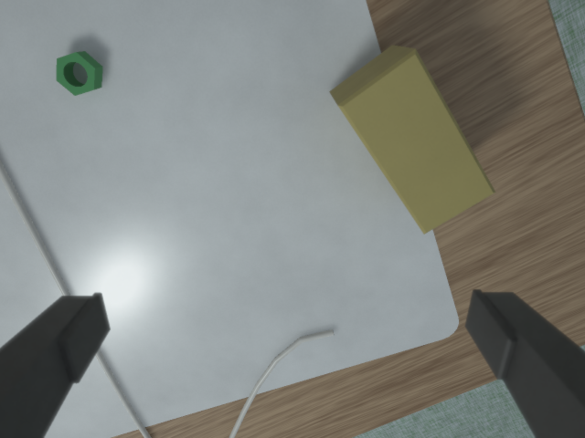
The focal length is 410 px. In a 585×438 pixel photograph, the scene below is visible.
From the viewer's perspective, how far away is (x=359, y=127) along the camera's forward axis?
0.185 metres

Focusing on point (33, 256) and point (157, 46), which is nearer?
point (157, 46)

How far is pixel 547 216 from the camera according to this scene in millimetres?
256

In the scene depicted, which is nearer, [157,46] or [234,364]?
[157,46]

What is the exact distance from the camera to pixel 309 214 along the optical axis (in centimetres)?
25.4

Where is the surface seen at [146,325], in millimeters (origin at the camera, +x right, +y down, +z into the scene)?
(-105, 76, 291)

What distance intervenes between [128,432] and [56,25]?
310mm

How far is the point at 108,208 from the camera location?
0.826 ft

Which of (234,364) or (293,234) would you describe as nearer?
(293,234)

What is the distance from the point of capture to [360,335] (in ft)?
0.968

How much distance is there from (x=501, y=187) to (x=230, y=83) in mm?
171

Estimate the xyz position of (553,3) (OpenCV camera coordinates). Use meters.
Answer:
(0.518, -0.429, 0.814)

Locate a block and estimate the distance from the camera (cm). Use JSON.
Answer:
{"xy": [413, 137], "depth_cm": 18.7}

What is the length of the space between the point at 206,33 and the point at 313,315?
191 mm

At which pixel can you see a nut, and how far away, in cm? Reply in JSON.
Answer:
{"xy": [69, 77], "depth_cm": 21.3}

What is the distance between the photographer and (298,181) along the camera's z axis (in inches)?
9.63

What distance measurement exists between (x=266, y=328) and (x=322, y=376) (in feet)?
0.205

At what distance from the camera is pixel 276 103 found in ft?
0.739

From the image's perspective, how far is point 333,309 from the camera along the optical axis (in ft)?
0.936
